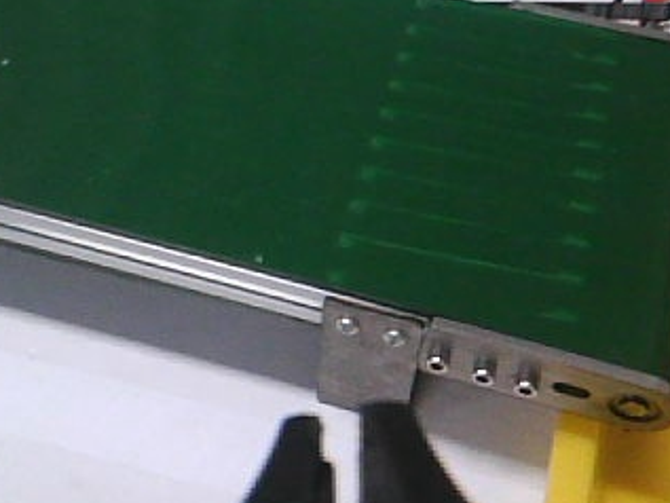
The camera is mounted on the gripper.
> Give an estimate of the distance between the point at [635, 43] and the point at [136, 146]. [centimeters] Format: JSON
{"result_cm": 19.4}
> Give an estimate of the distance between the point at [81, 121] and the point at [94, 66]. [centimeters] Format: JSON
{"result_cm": 2.7}
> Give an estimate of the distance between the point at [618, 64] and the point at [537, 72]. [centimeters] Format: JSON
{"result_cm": 3.2}
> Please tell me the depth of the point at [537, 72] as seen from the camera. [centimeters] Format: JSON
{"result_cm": 38.8}
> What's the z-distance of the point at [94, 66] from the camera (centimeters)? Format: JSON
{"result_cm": 37.8}
